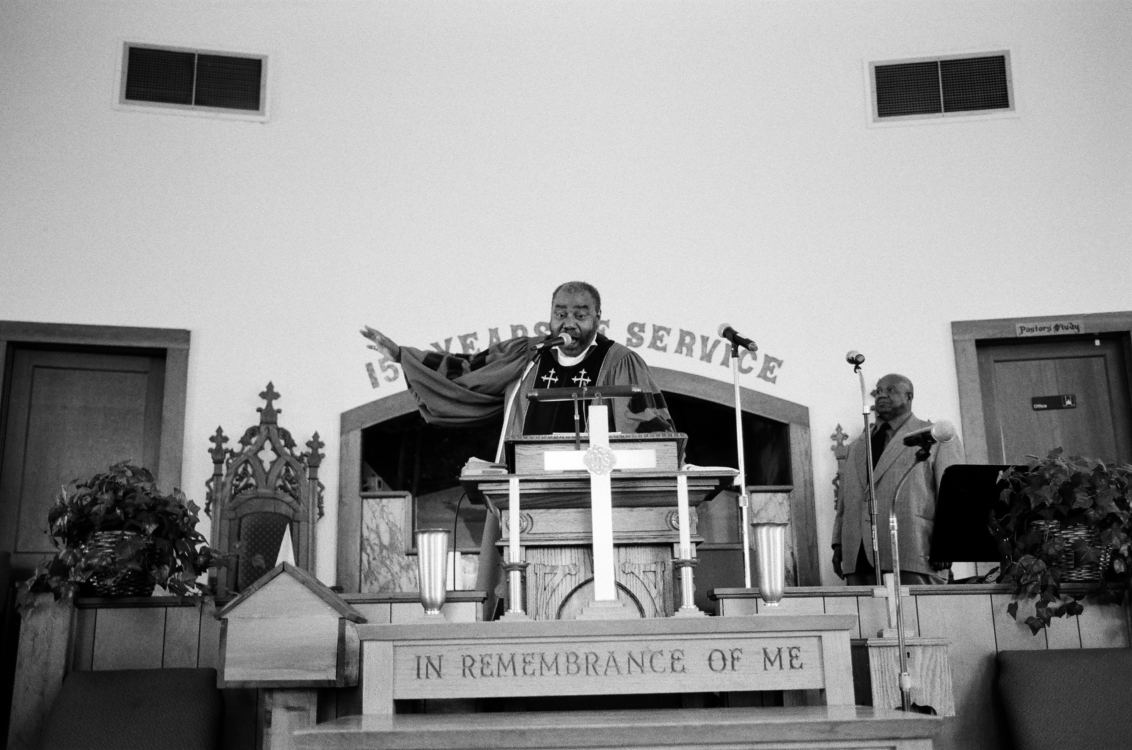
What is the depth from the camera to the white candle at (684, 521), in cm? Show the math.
Edges: (681, 473), (686, 560)
Physical span across the line of sight: about 27.1 cm
Span in pixels = sqrt((686 - 681)^2 + (560 - 473)^2) = 87 px
Focal length: about 1220 px
Depth = focal length * physical span / span in pixels = 1220 * 27.1 / 87 = 380.0 cm
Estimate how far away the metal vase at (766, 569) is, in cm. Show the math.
Edges: (768, 522), (768, 606)
Physical span across the line of sight: about 26.3 cm
Span in pixels = 606 - 522 = 84 px
Depth = focal length * physical span / span in pixels = 1220 * 26.3 / 84 = 382.0 cm
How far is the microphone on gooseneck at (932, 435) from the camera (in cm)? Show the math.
Edges: (905, 445), (953, 424)
Physical span across the line of sight: about 17.4 cm
Span in pixels = sqrt((953 - 905)^2 + (445 - 424)^2) = 52 px
Depth = focal length * physical span / span in pixels = 1220 * 17.4 / 52 = 408.2 cm
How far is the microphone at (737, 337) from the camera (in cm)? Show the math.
Edges: (718, 326), (755, 351)
Physical span across the line of sight: about 15.7 cm
Span in pixels = sqrt((755 - 718)^2 + (351 - 326)^2) = 45 px
Depth = focal length * physical span / span in pixels = 1220 * 15.7 / 45 = 425.6 cm
